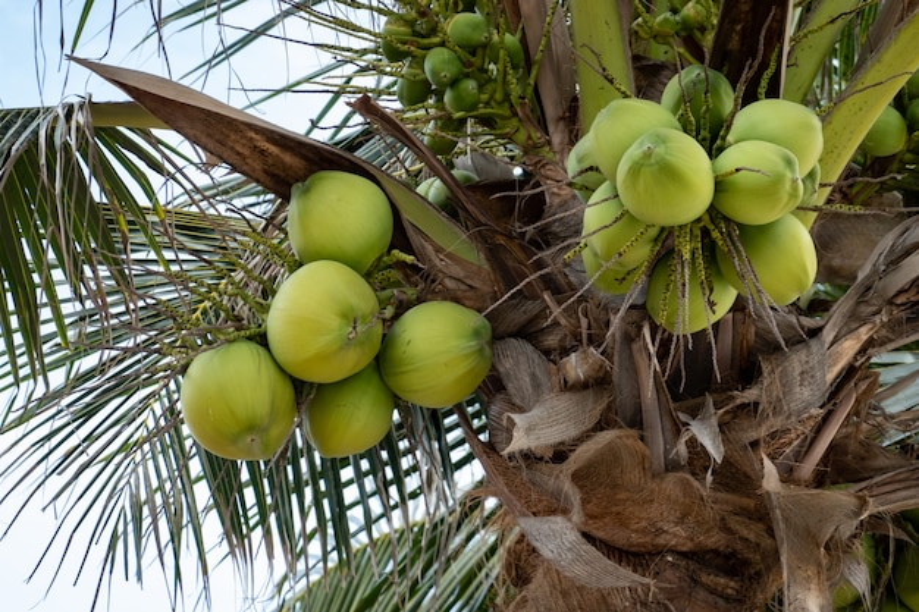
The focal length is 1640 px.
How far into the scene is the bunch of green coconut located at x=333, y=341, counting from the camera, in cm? 273.2 centimeters
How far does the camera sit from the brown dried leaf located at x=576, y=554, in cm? 282.4 centimeters
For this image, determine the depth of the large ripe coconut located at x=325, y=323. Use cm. 273.0 centimeters
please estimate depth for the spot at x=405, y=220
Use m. 3.016 meters
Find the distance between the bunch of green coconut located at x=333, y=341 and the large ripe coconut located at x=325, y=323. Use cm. 3.3 centimeters
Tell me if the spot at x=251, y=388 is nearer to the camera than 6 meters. yep
